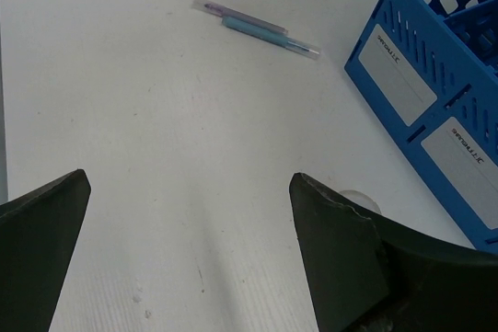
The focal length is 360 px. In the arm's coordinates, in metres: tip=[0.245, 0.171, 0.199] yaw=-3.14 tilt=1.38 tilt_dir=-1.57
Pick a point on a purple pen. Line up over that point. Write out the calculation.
Purple pen: at (231, 12)
Spot straight below the gripper: (193, 261)
Offset right in the image ~ 0.039 m
Offset up in the image ~ 0.280 m
Image right, in the arm's axes = (cos(yaw), sin(yaw)) = (cos(-3.14), sin(-3.14)) = (-1.000, -0.002)
Image up, in the arm's axes = (-sin(yaw), cos(yaw)) = (0.002, -1.000)
Move = offset right * image right + offset up * image up = 0.039 * (-1.000, -0.002) + 0.280 * (0.002, -1.000) = (-0.038, -0.280) m
New position = tip + move = (0.245, 0.171) + (-0.038, -0.280) = (0.207, -0.109) m
Length of the move = sqrt((-0.038)**2 + (-0.280)**2) = 0.283 m
Lined up before moving (within 0.02 m)? 0.283 >= 0.02, so no
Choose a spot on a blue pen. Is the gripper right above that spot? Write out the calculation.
Blue pen: at (269, 37)
Spot straight below the gripper: (193, 261)
Offset right in the image ~ 0.081 m
Offset up in the image ~ 0.243 m
Image right, in the arm's axes = (cos(yaw), sin(yaw)) = (cos(-3.14), sin(-3.14)) = (-1.000, -0.002)
Image up, in the arm's axes = (-sin(yaw), cos(yaw)) = (0.002, -1.000)
Move = offset right * image right + offset up * image up = 0.081 * (-1.000, -0.002) + 0.243 * (0.002, -1.000) = (-0.081, -0.243) m
New position = tip + move = (0.245, 0.171) + (-0.081, -0.243) = (0.164, -0.072) m
Length of the move = sqrt((-0.081)**2 + (-0.243)**2) = 0.256 m
Lined up (within 0.02 m)? 0.256 >= 0.02, so no
